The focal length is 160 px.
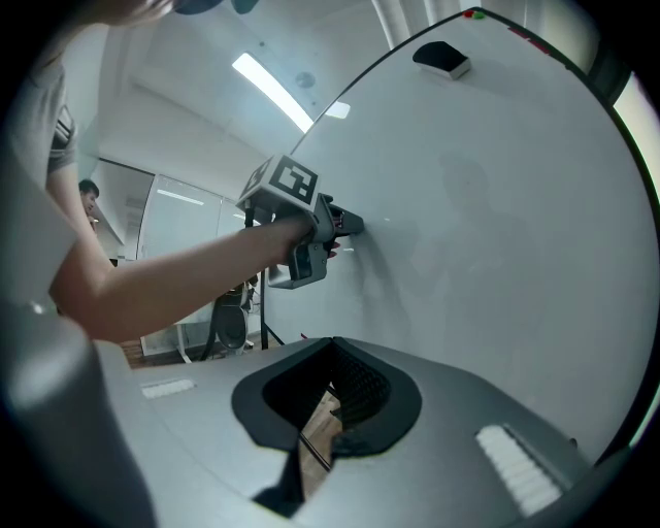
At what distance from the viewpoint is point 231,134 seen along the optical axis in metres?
1.88

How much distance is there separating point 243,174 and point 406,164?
298.8 centimetres

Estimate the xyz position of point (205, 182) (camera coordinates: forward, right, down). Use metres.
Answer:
(1.817, -1.905, -1.212)

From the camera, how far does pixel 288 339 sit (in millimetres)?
556

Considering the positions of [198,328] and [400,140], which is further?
[198,328]

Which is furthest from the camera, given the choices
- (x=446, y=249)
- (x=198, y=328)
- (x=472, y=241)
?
(x=198, y=328)

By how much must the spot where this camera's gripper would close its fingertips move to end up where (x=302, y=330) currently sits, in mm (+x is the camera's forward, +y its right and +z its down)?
(356, -85, 162)

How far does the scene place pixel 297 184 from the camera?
0.550 ft

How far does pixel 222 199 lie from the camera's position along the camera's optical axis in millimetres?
2103

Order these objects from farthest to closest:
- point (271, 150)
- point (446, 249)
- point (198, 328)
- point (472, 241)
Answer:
point (271, 150), point (198, 328), point (446, 249), point (472, 241)

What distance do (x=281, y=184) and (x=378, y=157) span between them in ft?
0.71

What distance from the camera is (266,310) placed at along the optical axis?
31.59 inches

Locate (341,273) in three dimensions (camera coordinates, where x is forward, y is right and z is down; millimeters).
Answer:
(331, 21, 25)

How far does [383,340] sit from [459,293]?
0.469 ft

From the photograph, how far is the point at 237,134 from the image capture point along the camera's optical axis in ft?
6.23

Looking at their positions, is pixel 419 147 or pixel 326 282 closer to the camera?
pixel 419 147

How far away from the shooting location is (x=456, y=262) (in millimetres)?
163

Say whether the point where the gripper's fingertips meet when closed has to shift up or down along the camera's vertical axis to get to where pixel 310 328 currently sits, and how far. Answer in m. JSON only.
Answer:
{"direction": "down", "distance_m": 0.137}

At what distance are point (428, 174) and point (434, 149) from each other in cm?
4.5

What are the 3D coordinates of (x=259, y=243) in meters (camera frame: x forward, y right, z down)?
(0.171, -0.084, -0.021)

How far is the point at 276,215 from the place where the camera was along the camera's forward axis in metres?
0.21

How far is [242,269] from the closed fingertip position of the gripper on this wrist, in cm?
11.8

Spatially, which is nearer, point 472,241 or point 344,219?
point 472,241

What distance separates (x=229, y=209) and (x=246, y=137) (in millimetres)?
1269

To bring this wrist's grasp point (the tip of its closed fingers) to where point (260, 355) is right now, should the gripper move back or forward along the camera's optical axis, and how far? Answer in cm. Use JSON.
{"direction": "back", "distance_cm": 3.5}

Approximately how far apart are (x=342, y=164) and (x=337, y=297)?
318 mm

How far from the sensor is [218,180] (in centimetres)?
197.1
